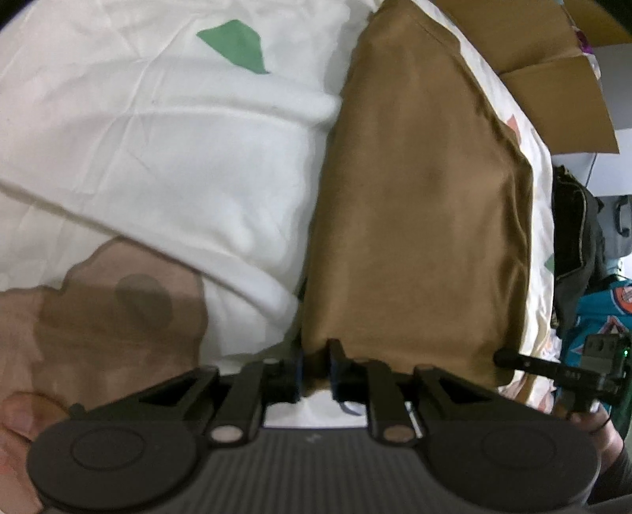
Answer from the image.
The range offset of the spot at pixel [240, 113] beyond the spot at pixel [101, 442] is 0.099 m.
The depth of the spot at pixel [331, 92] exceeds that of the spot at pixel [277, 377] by 0.074 m.
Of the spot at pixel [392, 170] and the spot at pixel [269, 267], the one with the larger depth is the spot at pixel [392, 170].
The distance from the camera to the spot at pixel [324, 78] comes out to 0.167 m.
